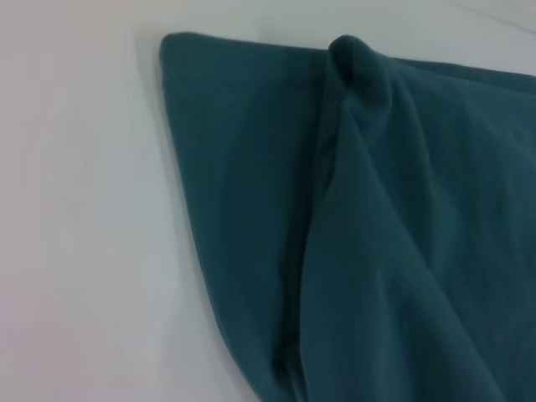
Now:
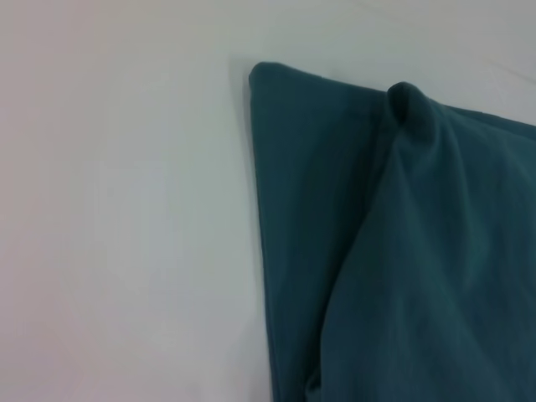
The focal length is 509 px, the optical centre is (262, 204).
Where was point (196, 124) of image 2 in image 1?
[95, 115]
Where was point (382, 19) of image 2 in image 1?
out of view
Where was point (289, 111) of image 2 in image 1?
[210, 87]
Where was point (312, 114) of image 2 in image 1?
[239, 87]
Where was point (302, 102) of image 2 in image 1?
[226, 75]
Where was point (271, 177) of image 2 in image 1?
[194, 167]
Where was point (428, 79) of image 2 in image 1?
[375, 32]
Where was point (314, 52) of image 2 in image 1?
[237, 15]
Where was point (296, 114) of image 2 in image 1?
[220, 89]
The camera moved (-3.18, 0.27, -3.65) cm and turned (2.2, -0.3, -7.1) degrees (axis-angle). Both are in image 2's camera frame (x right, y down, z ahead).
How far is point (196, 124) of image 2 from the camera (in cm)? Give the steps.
Match in image 1: (95, 115)
Lens distortion: small
With the camera's turn undone = (95, 115) rotated by (-2.2, 0.3, 7.1) degrees = (110, 116)
Shift in x = 110 - 196 = -86 px
Pixels from centre = 110 - 262 = -152 px
Depth = (focal length * move right - pixels from centre * move ahead) / shift = (509 * (-3.18) - (-152) * (-3.65)) / (-86) = (-1618.62 - 554.8) / (-86) = -2173.42 / (-86) = 25.3 cm
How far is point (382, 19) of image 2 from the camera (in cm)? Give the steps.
Match in image 1: out of view, so can't triangulate
Estimated depth: about 35.3 cm
